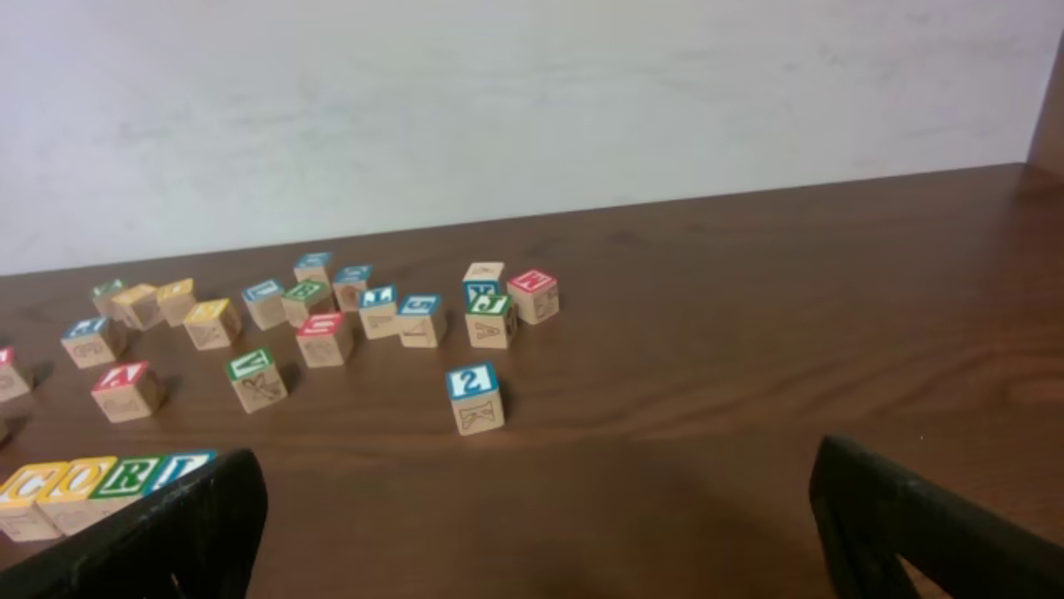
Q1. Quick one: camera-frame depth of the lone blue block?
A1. 325 mm

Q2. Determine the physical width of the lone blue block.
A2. 30 mm

